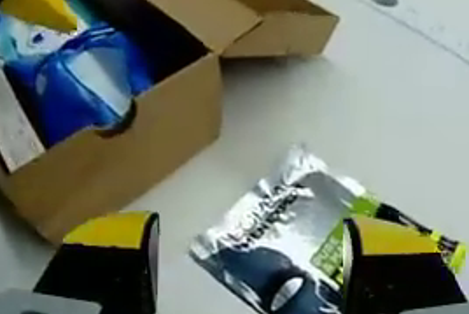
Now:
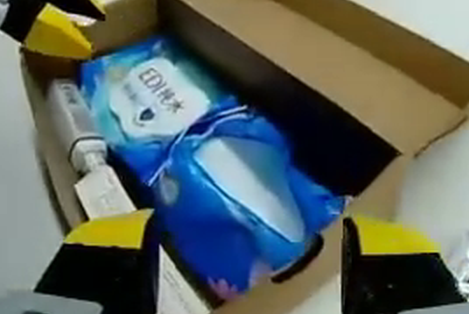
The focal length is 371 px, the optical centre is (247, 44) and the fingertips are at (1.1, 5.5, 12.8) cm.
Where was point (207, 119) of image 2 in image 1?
[81, 37]
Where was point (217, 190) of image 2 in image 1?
[75, 81]
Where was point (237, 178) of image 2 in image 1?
[94, 76]
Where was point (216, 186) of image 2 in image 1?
[75, 78]
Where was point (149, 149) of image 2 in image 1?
[34, 61]
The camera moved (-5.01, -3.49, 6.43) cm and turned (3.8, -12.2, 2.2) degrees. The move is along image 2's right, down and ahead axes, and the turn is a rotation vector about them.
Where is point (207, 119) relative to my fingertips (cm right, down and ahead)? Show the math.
Match in image 1: (81, 37)
Lens distortion: significant, but it mostly cancels in the depth
Without the rotation = (81, 37) rotated by (-3.8, 12.2, -2.2) degrees = (169, 66)
Parallax in y = 66 − 119 = -53 px
Pixels from centre = 66 − 44 = 22 px
Depth = (focal length × move down − pixels from centre × move ahead) / parallax = (371 × (-3.49) − 22 × 6.43) / (-53) = (-1294.79 − 141.46) / (-53) = -1436.25 / (-53) = 27.1 cm
Right of the camera ≈ -3.0 cm
Down from the camera ≈ 5.6 cm
From the fingertips = (right, down, depth) − fingertips = (-3.0, 5.6, 27.1) − (1.1, 5.5, 12.8) = (-4.1, 0.1, 14.3) cm
Would closing now pinch that exact spot? no
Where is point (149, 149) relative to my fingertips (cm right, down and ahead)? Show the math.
Match in image 1: (34, 61)
Lens distortion: significant, but it mostly cancels in the depth
Without the rotation = (34, 61) rotated by (-3.8, 12.2, -2.2) degrees = (129, 89)
Parallax in y = 89 − 149 = -60 px
Pixels from centre = 89 − 44 = 45 px
Depth = (focal length × move down − pixels from centre × move ahead) / parallax = (371 × (-3.49) − 45 × 6.43) / (-60) = (-1294.79 − 289.35) / (-60) = -1584.14 / (-60) = 26.4 cm
Right of the camera ≈ -7.3 cm
Down from the camera ≈ 7.9 cm
From the fingertips = (right, down, depth) − fingertips = (-7.3, 7.9, 26.4) − (1.1, 5.5, 12.8) = (-8.4, 2.4, 13.6) cm
Would closing now pinch that exact spot? no
